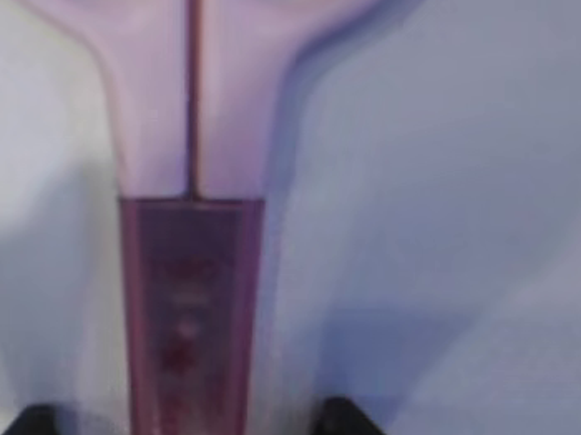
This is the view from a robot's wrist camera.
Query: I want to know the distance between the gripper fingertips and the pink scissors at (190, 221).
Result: I'd put it at 3.5 cm.
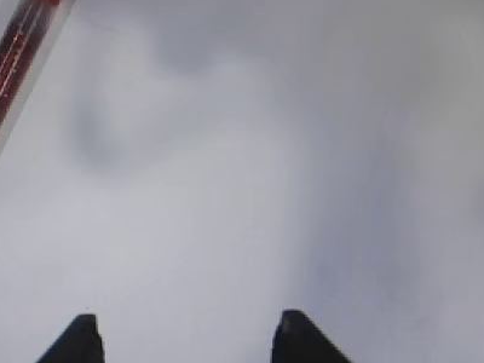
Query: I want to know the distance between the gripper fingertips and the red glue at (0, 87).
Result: I'd put it at 16.7 cm.
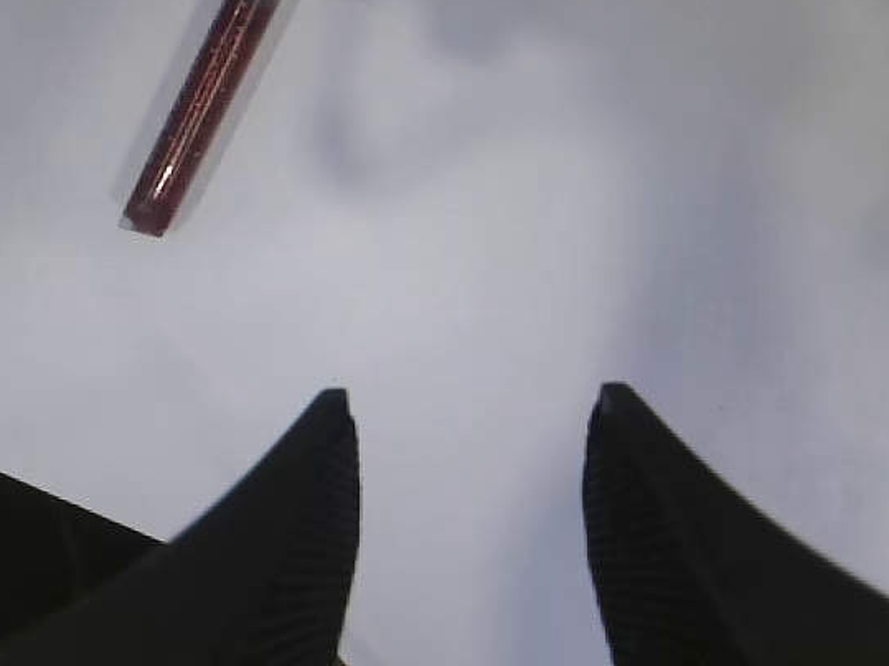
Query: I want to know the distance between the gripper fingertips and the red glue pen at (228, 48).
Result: I'd put it at 16.7 cm.
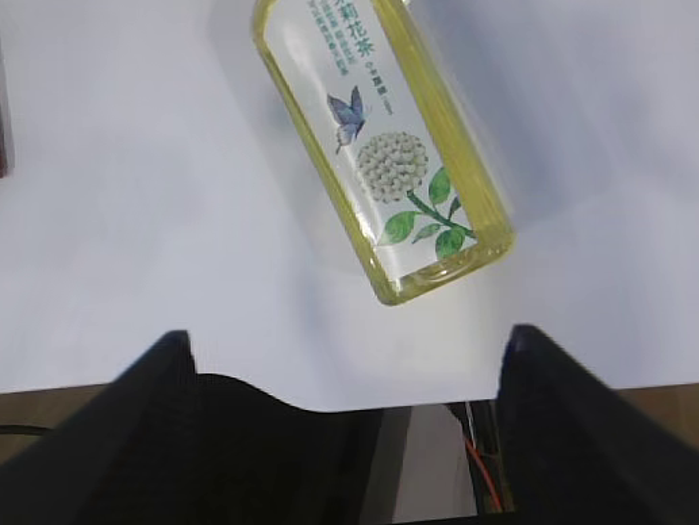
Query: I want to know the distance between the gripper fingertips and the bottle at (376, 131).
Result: I'd put it at 13.5 cm.
